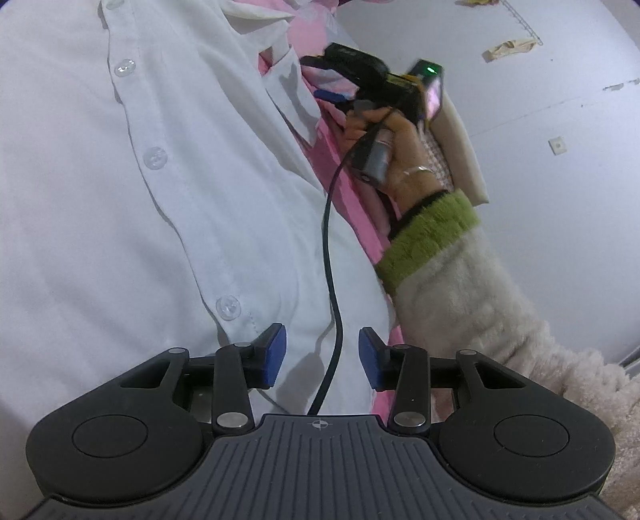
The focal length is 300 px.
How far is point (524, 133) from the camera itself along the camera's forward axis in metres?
1.104

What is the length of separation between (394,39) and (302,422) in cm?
179.4

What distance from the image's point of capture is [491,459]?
4.3 centimetres

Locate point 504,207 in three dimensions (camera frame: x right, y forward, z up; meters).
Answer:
(0.855, 1.189, 0.260)

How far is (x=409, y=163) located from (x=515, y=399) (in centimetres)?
28.9

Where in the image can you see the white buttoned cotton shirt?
[119, 191]

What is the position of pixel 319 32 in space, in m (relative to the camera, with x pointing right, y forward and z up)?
(-0.004, 0.440, 0.436)

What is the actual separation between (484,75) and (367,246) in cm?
141.4

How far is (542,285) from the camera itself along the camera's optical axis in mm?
1150

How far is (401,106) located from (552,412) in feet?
1.099

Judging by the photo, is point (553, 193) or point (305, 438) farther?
point (553, 193)

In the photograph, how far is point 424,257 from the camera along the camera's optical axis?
11.20 inches

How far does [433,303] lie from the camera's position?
276 mm

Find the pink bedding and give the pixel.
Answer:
[351, 208]

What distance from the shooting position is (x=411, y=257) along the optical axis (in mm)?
291

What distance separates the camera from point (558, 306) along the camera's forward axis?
3.678 feet

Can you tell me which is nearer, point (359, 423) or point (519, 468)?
point (519, 468)

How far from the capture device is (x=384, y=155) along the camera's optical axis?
0.308m

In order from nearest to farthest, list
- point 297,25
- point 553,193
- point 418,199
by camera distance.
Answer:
point 418,199
point 297,25
point 553,193
